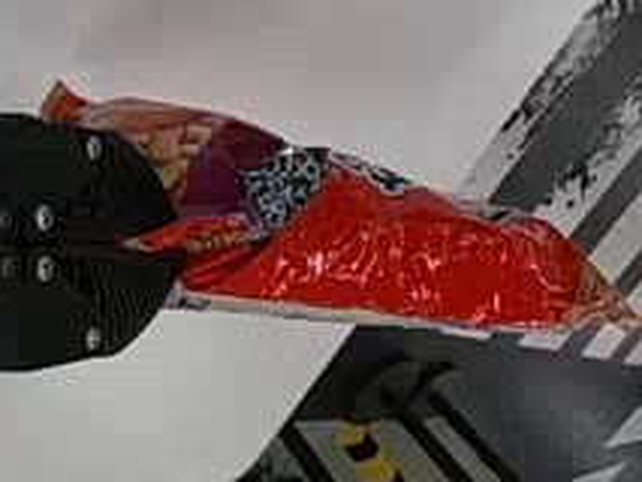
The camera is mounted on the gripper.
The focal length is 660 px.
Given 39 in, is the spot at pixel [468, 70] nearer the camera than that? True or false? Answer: True
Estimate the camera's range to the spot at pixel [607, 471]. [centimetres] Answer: 700.9 cm
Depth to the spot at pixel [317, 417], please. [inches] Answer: 92.5 in
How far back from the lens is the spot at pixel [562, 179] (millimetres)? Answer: 2304 mm
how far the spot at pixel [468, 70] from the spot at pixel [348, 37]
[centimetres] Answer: 12.1 cm
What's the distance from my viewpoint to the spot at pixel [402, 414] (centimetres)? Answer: 236.8 cm
